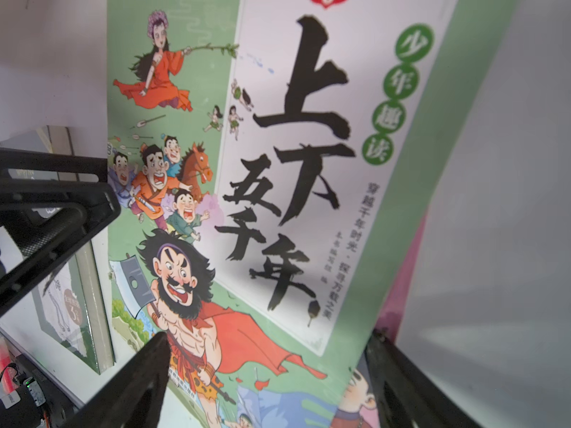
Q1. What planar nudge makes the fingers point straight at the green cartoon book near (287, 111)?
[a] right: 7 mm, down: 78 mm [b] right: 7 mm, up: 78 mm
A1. [b]

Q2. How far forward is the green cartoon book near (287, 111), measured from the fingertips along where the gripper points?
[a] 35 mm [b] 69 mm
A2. [a]

